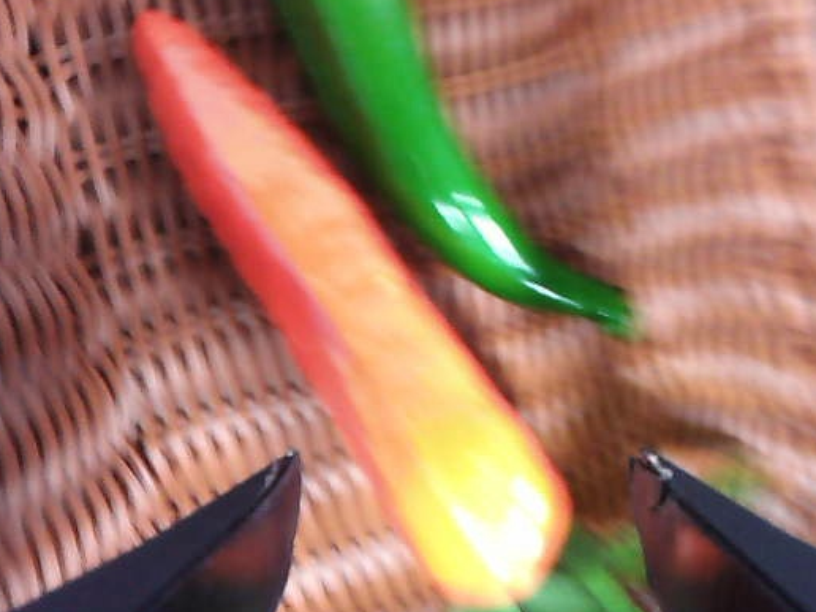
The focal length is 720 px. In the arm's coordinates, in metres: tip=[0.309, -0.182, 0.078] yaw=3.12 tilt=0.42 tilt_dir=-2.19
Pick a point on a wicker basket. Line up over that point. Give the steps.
Wicker basket: pixel (652, 98)
Going straight down, the gripper lands at: (447, 456)
Offset right in the image ~ 0.059 m
Offset up in the image ~ 0.084 m
Image right, in the arm's axes = (cos(yaw), sin(yaw)) = (cos(3.12), sin(3.12)) = (-1.000, 0.022)
Image up, in the arm's axes = (-sin(yaw), cos(yaw)) = (-0.022, -1.000)
Move = offset right * image right + offset up * image up = 0.059 * (-1.000, 0.022) + 0.084 * (-0.022, -1.000) = (-0.061, -0.083) m
Goal = tip + move = (0.309, -0.182) + (-0.061, -0.083) = (0.248, -0.265) m
Distance to move = sqrt((-0.061)**2 + (-0.083)**2) = 0.103 m
Lined up before moving (within 0.02 m)? 0.103 >= 0.02, so no
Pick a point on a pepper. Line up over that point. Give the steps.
Pepper: pixel (465, 479)
Going straight down, the gripper lands at: (447, 456)
Offset right in the image ~ 0.004 m
Offset up in the image ~ -0.005 m
Image right, in the arm's axes = (cos(yaw), sin(yaw)) = (cos(3.12), sin(3.12)) = (-1.000, 0.022)
Image up, in the arm's axes = (-sin(yaw), cos(yaw)) = (-0.022, -1.000)
Move = offset right * image right + offset up * image up = 0.004 * (-1.000, 0.022) + (-0.005) * (-0.022, -1.000) = (-0.004, 0.005) m
Goal = tip + move = (0.309, -0.182) + (-0.004, 0.005) = (0.305, -0.177) m
Distance to move = sqrt((-0.004)**2 + 0.005**2) = 0.006 m
Lined up before moving (within 0.02 m)? 0.006 < 0.02, so yes
